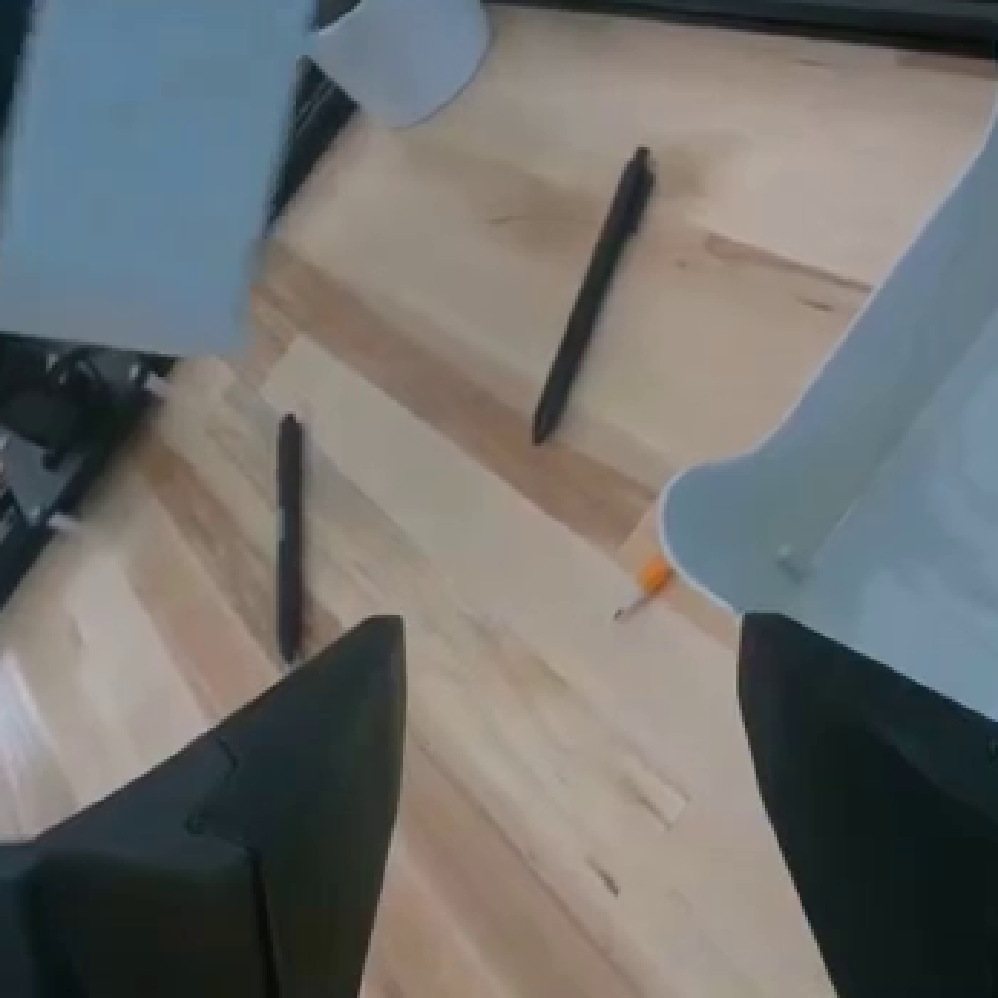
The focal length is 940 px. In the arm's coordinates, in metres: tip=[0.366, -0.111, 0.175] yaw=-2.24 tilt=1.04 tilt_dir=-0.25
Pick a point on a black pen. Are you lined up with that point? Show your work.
Black pen: at (637, 176)
Spot straight below the gripper: (937, 872)
Gap right in the picture ≈ -0.053 m
Gap up in the picture ≈ 0.290 m
Picture right, in the arm's axes = (cos(yaw), sin(yaw)) = (cos(-2.24), sin(-2.24)) = (-0.620, -0.784)
Picture up, in the arm's axes = (-sin(yaw), cos(yaw)) = (0.784, -0.620)
Move = gap right × picture right + gap up × picture up = -0.053 × (-0.620, -0.784) + 0.290 × (0.784, -0.620) = (0.260, -0.138) m
Target = tip + move = (0.366, -0.111) + (0.260, -0.138) = (0.626, -0.249) m
Distance to move = √(0.260² + (-0.138)²) = 0.294 m
Lined up (within 0.02 m)? 0.294 ≥ 0.02, so no
